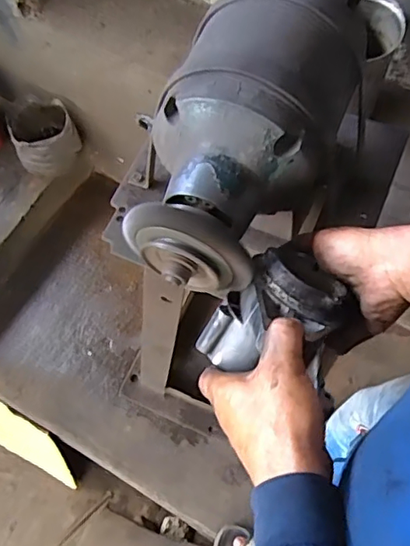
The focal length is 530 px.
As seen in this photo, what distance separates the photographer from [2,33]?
1237mm

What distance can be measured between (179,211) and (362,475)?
9.17 inches

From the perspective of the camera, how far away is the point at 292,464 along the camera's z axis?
1.080 feet

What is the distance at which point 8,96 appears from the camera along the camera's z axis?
1489 millimetres

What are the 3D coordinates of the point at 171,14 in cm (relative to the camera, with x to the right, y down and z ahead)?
(-7.1, -54.3, 112.1)

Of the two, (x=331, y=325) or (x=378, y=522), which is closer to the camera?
(x=378, y=522)

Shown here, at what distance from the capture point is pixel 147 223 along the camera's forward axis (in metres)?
0.425

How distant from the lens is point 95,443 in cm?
126.7

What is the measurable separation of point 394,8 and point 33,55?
0.820m

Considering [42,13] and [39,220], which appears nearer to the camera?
[42,13]

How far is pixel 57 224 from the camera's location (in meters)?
1.444

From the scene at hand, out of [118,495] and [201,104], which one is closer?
[201,104]

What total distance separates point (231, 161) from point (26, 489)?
189.6 cm

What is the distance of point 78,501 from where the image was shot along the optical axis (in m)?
1.942

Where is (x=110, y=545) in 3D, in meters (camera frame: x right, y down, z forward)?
(-0.270, 0.783, 1.496)

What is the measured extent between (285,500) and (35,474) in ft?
6.259

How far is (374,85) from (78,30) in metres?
0.607

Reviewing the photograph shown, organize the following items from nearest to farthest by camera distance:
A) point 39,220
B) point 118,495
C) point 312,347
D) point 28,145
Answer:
point 312,347 → point 28,145 → point 39,220 → point 118,495

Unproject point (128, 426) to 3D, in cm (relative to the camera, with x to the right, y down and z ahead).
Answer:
(-18.7, 37.7, 128.5)

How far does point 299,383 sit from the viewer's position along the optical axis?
0.359m

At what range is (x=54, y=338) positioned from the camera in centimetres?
136.1

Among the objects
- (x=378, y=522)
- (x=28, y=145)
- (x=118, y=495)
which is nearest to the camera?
(x=378, y=522)

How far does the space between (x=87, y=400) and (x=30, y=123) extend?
29.87 inches
